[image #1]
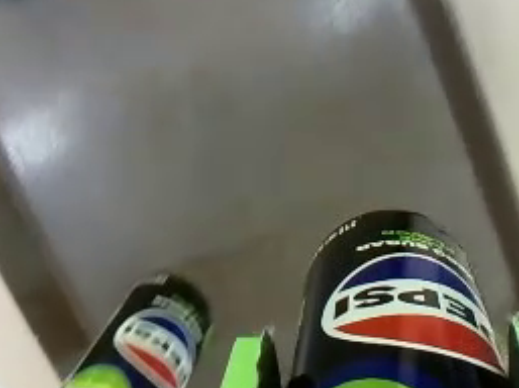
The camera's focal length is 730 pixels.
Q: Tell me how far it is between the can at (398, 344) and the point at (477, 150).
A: ~242 millimetres
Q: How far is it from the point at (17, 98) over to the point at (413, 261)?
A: About 296 millimetres, straight-line.
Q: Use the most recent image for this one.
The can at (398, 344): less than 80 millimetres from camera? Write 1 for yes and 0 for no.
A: 0
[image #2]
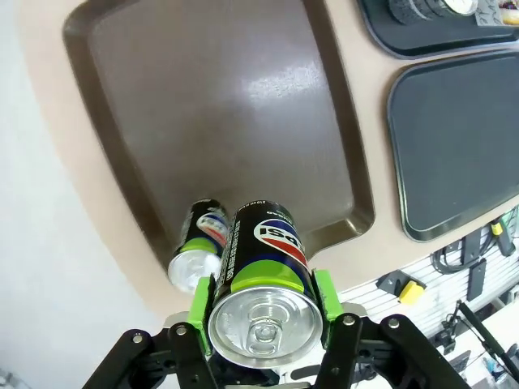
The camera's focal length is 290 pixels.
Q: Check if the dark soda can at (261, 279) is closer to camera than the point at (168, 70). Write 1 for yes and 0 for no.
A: 1
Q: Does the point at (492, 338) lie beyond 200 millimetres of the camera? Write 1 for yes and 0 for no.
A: 1
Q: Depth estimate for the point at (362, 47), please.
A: 303 millimetres.
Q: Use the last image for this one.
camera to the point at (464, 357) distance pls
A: About 750 millimetres from the camera.
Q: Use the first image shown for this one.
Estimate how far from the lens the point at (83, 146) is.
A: It's about 399 millimetres away.
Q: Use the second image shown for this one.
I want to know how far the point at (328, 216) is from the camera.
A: Roughly 384 millimetres.
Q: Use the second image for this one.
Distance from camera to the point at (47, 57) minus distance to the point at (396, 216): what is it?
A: About -125 millimetres.
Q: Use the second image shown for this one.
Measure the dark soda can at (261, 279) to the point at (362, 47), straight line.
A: ~309 millimetres
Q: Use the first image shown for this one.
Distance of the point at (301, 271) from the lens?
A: Its depth is about 396 millimetres.
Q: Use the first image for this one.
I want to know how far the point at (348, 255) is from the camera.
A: Its depth is about 180 millimetres.
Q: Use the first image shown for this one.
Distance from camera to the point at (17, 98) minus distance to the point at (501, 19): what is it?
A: About 64 millimetres further away.
